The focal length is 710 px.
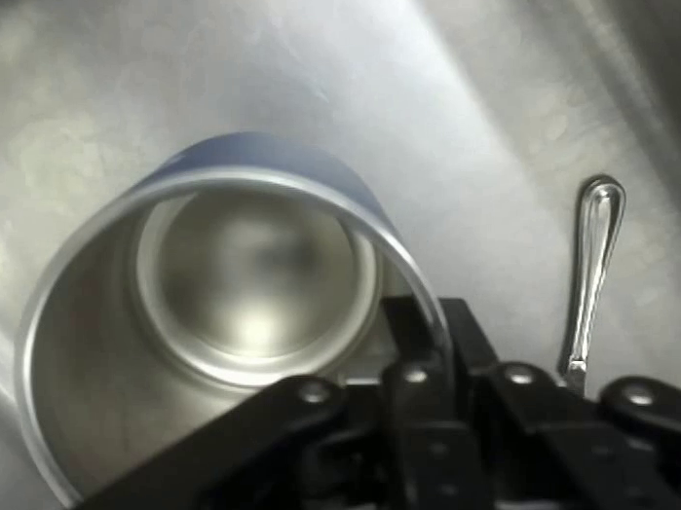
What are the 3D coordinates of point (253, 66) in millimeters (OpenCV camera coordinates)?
(-43, -93, 351)

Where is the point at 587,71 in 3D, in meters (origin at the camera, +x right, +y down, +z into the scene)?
(0.120, -0.089, 0.356)

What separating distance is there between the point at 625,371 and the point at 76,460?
339 mm

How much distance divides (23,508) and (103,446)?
0.276 meters

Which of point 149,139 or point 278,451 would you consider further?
point 149,139

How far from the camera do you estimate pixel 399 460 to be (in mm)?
97

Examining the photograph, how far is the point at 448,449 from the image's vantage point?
0.100 m

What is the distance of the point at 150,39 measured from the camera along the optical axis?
1.132 ft

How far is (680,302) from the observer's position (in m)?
0.400

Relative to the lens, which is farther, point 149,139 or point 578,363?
point 578,363

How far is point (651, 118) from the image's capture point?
36.4cm

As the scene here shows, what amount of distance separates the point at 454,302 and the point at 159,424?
88mm

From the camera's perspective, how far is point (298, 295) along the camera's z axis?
0.225 m

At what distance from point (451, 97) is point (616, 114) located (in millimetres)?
82

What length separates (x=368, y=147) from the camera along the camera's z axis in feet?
1.205

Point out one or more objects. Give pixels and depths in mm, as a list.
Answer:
- sink (303,33): 347 mm
- blue cup (238,310): 221 mm

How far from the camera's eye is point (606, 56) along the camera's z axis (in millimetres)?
353

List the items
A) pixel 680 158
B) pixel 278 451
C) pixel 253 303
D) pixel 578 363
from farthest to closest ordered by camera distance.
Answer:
1. pixel 578 363
2. pixel 680 158
3. pixel 253 303
4. pixel 278 451
